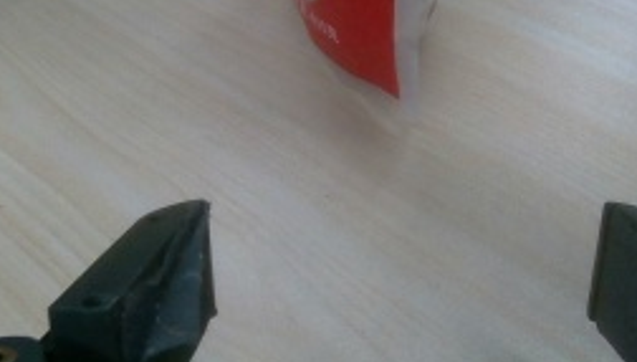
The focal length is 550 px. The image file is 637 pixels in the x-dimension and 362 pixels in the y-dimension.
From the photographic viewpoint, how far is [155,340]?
7.1cm

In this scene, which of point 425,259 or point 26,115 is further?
point 26,115

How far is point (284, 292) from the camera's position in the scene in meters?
0.14

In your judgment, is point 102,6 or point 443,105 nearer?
point 443,105

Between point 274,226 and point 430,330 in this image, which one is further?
point 274,226

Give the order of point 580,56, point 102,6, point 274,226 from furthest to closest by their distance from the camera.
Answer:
point 102,6, point 580,56, point 274,226

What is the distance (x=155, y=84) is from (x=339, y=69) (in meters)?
0.06

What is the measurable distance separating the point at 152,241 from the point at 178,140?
0.10m

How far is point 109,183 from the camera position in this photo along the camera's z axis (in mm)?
163

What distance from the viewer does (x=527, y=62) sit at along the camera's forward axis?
0.18m

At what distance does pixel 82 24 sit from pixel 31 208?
0.08m

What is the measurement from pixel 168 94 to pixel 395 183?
0.268 feet

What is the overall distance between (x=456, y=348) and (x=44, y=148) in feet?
0.45

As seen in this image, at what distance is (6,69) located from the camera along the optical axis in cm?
19.9

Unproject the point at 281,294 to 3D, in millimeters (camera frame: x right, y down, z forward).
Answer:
(-9, 28, 137)

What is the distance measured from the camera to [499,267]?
13.5 centimetres

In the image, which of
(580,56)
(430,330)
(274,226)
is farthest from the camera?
(580,56)

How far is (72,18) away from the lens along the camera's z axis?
213 mm

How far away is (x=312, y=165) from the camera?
160 mm

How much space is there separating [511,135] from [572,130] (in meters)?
0.02

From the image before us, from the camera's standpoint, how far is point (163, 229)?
0.08m

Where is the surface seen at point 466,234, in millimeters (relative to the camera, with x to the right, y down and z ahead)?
(39, 14, 142)

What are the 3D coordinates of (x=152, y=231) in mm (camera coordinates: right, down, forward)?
(-24, 7, 81)
